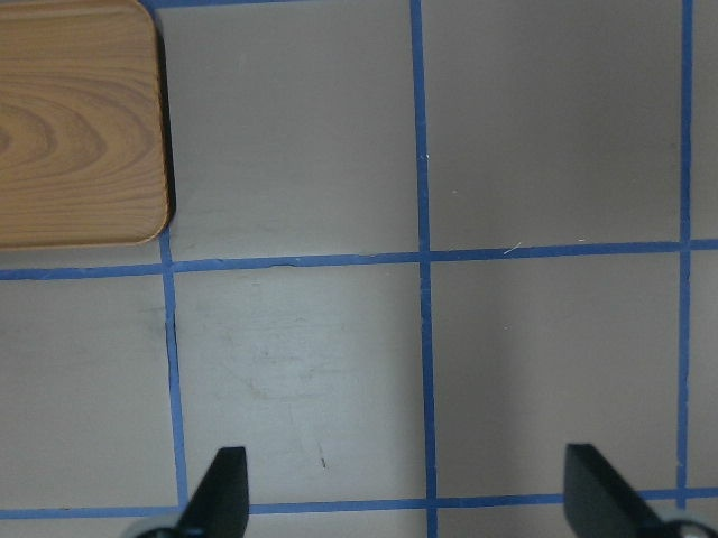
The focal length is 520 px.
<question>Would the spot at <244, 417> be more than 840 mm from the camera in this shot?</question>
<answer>nope</answer>
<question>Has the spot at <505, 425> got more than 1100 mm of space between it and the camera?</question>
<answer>nope</answer>
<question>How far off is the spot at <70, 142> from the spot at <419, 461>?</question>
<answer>444 mm</answer>
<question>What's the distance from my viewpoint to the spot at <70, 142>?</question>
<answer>477 mm</answer>
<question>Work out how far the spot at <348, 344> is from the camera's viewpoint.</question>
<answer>492 mm</answer>
